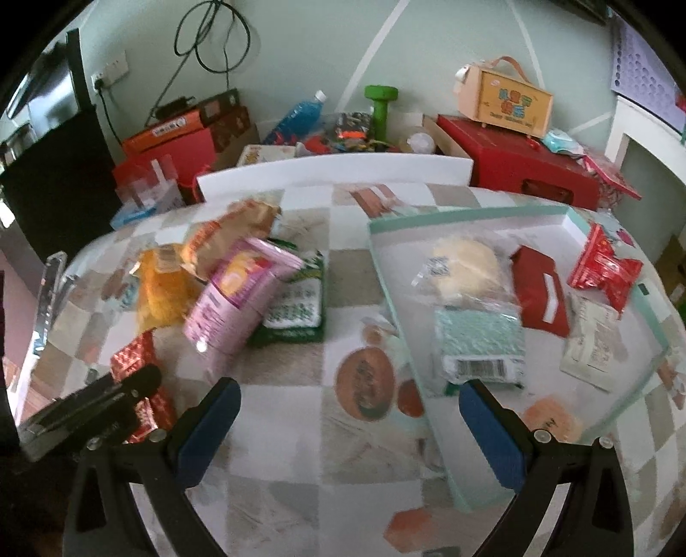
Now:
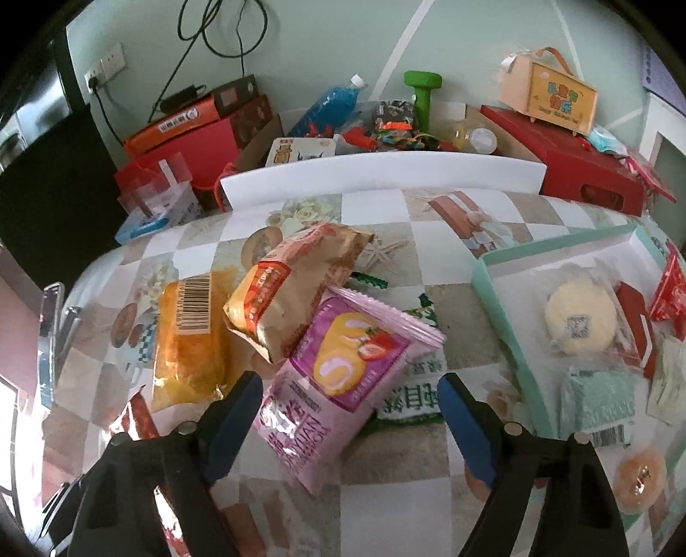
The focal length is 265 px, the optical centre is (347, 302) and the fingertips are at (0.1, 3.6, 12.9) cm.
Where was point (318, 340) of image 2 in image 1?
[227, 265]
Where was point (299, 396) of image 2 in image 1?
[210, 299]
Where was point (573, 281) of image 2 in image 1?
[454, 239]
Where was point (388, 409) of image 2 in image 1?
[272, 319]
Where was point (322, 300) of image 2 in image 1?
[237, 245]
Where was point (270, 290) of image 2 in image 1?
[205, 237]
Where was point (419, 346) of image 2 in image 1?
[284, 266]
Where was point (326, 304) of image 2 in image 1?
[237, 246]
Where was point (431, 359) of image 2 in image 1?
[308, 288]
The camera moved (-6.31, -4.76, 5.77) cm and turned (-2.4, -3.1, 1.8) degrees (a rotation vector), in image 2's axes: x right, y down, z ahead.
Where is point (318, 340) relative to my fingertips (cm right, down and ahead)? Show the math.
In image 1: (227, 265)
Lens distortion: small
Without the rotation = (227, 265) rotated by (2.4, 3.1, -1.8) degrees = (242, 258)
Parallax in y = 258 - 340 = -82 px
Pixels from centre = 258 - 302 = -44 px
Depth = (focal length * move down - pixels from centre * move ahead) / parallax = (265 * (-4.76) - (-44) * 5.77) / (-82) = (-1261.4 - (-253.88)) / (-82) = -1007.52 / (-82) = 12.3 cm
Right of the camera = (x - centre x) * depth / focal length = (318 - 347) * 12.3 / 265 = -1.3 cm
Down from the camera = (y - centre y) * depth / focal length = (340 - 302) * 12.3 / 265 = 1.8 cm
From the fingertips = (right, down, depth) - fingertips = (-1.3, 1.8, 12.3) - (0.1, 3.6, 12.9) = (-1.4, -1.8, -0.6) cm
Would the fingertips close on that exact spot? no
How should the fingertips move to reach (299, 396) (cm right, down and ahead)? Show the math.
In image 1: (210, 299)
Lens distortion: small
Without the rotation = (210, 299) rotated by (2.4, 3.1, -1.8) degrees = (227, 292)
Parallax in y = 292 - 396 = -104 px
Pixels from centre = 292 - 302 = -10 px
Depth = (focal length * move down - pixels from centre * move ahead) / parallax = (265 * (-4.76) - (-10) * 5.77) / (-104) = (-1261.4 - (-57.7)) / (-104) = -1203.7 / (-104) = 11.6 cm
Right of the camera ≈ -2.2 cm
Down from the camera ≈ 4.3 cm
From the fingertips = (right, down, depth) - fingertips = (-2.2, 4.3, 11.6) - (0.1, 3.6, 12.9) = (-2.3, 0.7, -1.3) cm
Would the fingertips close on that exact spot? maybe
